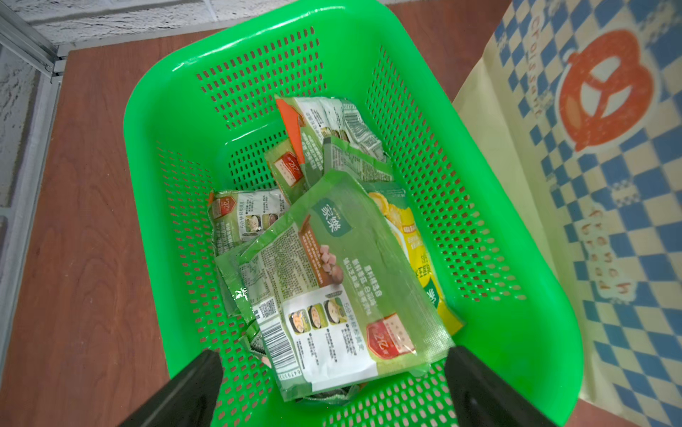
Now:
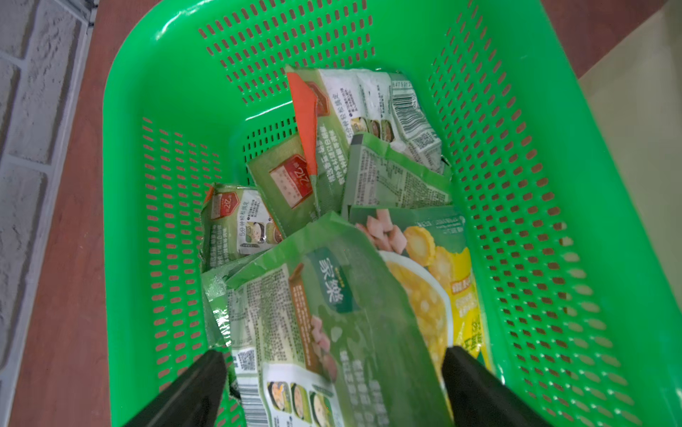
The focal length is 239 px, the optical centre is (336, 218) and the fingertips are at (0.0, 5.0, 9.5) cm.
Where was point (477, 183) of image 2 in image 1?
[411, 169]
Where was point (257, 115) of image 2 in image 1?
[239, 138]
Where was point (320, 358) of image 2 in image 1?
[330, 271]
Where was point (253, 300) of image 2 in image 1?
[268, 261]
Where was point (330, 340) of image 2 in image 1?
[336, 255]
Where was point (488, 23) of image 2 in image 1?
[396, 64]
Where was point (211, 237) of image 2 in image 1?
[217, 232]
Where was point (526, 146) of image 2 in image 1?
[433, 139]
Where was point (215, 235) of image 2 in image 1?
[219, 230]
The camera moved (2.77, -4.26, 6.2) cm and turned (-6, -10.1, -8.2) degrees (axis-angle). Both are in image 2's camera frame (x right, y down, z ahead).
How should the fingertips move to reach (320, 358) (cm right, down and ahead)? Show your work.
Same point in image 1: (330, 271)
Lens distortion: small
With the camera's turn undone = (330, 271) rotated by (6, 10.1, 8.2) degrees = (366, 247)
Parallax in y = 247 - 358 = -111 px
Pixels from centre = 247 - 218 = 29 px
Depth = (focal length · move down - pixels from centre · move ahead) / parallax = (239 · (-4.26) - 29 · 6.2) / (-111) = (-1018.14 - 179.8) / (-111) = -1197.94 / (-111) = 10.8 cm
Right of the camera ≈ -0.7 cm
Down from the camera ≈ 5.9 cm
Offset = (right, down, depth) - fingertips = (-0.7, 5.9, 10.8) - (0.0, 5.0, 9.5) = (-0.7, 0.9, 1.3) cm
Would closing now pinch that exact spot? maybe
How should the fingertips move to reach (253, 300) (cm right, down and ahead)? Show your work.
Same point in image 1: (268, 261)
Lens distortion: small
With the camera's turn undone = (268, 261) rotated by (6, 10.1, 8.2) degrees = (309, 228)
Parallax in y = 228 - 300 = -72 px
Pixels from centre = 228 - 218 = 10 px
Depth = (focal length · move down - pixels from centre · move ahead) / parallax = (239 · (-4.26) - 10 · 6.2) / (-72) = (-1018.14 - 62) / (-72) = -1080.14 / (-72) = 15.0 cm
Right of the camera ≈ -5.2 cm
Down from the camera ≈ 4.8 cm
Offset = (right, down, depth) - fingertips = (-5.2, 4.8, 15.0) - (0.0, 5.0, 9.5) = (-5.2, -0.2, 5.5) cm
Would closing now pinch that exact spot? no
